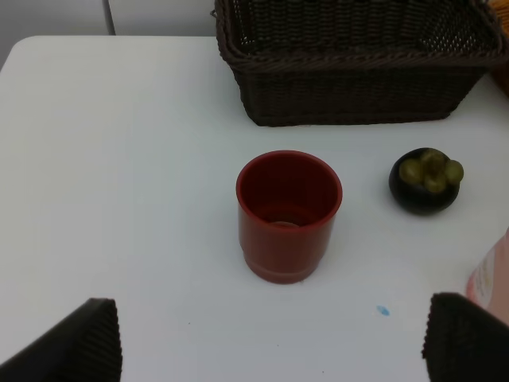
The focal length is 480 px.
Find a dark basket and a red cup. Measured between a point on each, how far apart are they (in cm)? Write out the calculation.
Dark basket: at (310, 61), depth ≈ 44.7 cm
Red cup: at (289, 190), depth ≈ 41.8 cm
Offset in the image plane ≈ 12.1 cm
Depth offset = 44.7 - 41.8 = 2.9 cm
Total distance = √(offset in the image plane² + depth offset²) = √(12.1² + 2.9²) = 12.4 cm
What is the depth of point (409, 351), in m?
0.38
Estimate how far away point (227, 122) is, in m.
0.54
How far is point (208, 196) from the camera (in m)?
0.47
